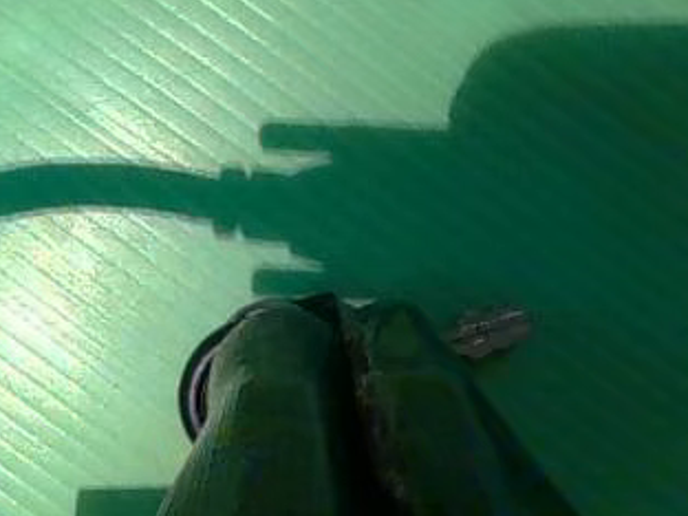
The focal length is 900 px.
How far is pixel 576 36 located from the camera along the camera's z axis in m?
0.115

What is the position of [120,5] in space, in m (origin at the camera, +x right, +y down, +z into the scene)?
(-0.029, -0.033, 0.114)

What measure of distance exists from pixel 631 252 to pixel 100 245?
68 millimetres

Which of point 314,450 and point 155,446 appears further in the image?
point 155,446

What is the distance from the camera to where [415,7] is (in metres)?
0.115

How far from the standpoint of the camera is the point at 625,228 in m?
0.116

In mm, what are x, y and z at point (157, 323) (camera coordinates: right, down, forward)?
(-25, 9, 115)

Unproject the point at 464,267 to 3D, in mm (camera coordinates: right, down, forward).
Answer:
(15, 1, 117)

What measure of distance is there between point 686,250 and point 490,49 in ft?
0.116

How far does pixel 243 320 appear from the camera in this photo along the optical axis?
11.9 centimetres

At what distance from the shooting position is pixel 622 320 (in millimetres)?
116

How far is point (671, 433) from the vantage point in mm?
117

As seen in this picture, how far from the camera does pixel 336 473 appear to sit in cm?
6.6

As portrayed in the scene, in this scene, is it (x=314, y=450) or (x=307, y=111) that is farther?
(x=307, y=111)

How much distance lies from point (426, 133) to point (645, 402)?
44mm

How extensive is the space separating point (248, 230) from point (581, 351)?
0.148 ft

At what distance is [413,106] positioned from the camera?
0.115 m

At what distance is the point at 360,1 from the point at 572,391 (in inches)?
2.23

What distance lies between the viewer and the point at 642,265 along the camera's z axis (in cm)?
11.6

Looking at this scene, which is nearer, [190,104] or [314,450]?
[314,450]
